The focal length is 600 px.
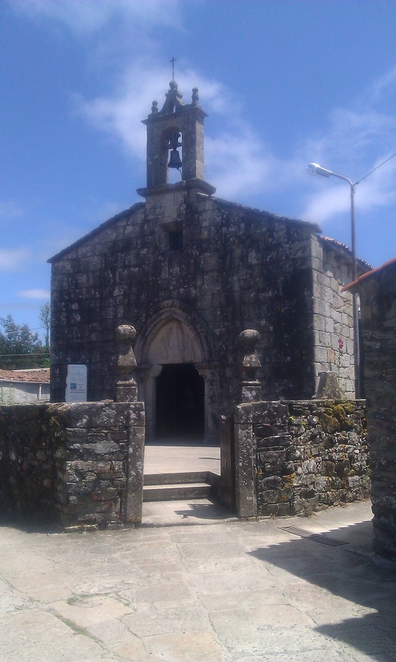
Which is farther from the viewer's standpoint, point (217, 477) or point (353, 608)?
point (217, 477)

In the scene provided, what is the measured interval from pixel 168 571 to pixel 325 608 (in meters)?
1.59

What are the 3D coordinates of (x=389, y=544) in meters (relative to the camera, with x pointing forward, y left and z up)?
(5.54, -1.75, -1.96)

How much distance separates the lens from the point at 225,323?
13.3 m

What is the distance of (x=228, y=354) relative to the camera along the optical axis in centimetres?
1324

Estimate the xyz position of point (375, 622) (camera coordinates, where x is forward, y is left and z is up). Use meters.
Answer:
(4.31, -1.27, -2.07)

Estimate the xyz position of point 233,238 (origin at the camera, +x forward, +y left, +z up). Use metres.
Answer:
(13.37, -0.79, 2.05)

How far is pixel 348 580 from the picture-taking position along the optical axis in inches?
206

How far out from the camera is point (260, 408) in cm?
777

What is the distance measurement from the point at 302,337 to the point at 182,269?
11.5 ft

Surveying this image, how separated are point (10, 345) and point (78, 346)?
4536 centimetres

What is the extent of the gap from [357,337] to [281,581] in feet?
30.7

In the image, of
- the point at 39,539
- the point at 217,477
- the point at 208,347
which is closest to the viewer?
the point at 39,539

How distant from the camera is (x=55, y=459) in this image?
24.3ft

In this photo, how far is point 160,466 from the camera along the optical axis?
32.1 ft

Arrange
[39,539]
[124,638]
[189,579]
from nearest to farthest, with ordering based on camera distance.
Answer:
[124,638]
[189,579]
[39,539]

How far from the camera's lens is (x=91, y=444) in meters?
7.25

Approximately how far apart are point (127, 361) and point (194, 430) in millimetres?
9623

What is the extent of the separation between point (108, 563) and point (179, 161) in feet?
35.6

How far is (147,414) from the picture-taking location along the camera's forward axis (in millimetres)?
14484

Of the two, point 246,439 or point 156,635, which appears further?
point 246,439

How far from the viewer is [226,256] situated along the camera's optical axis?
1345 centimetres

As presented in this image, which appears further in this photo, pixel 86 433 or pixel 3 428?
pixel 3 428
